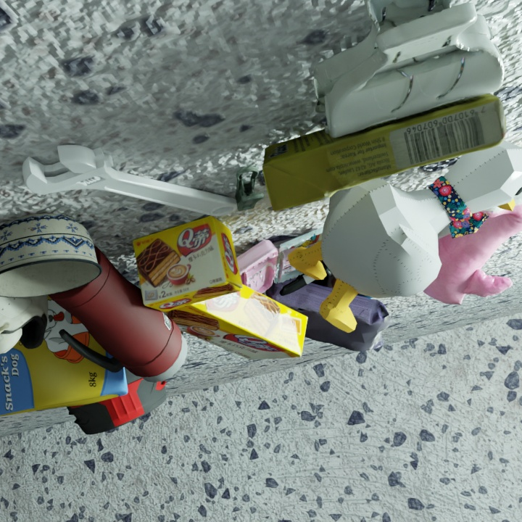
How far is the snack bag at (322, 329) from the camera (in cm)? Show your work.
Edges: (266, 293), (382, 332)
True span across the line of sight ≈ 19.9 cm
Apparent span = √((382 - 266)² + (332 - 293)²) = 122 px
Focal length ≈ 670 px
Distance from the camera = focal length · true span / apparent span = 670 · 19.9 / 122 = 109.3 cm
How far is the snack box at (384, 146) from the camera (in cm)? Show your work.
Edges: (264, 182), (502, 109)
True span across the line of sight ≈ 20.2 cm
Apparent span = √((502 - 264)² + (182 - 109)²) = 249 px
Distance from the camera = focal length · true span / apparent span = 670 · 20.2 / 249 = 54.4 cm
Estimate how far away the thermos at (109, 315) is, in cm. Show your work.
Edges: (84, 284), (175, 374)
True span across the line of sight ≈ 15.4 cm
Apparent span = √((175 - 84)² + (374 - 284)²) = 128 px
Distance from the camera = focal length · true span / apparent span = 670 · 15.4 / 128 = 80.6 cm
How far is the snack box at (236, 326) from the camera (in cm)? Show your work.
Edges: (182, 305), (300, 355)
True span across the line of sight ≈ 17.8 cm
Apparent span = √((300 - 182)² + (355 - 305)²) = 128 px
Distance from the camera = focal length · true span / apparent span = 670 · 17.8 / 128 = 93.2 cm
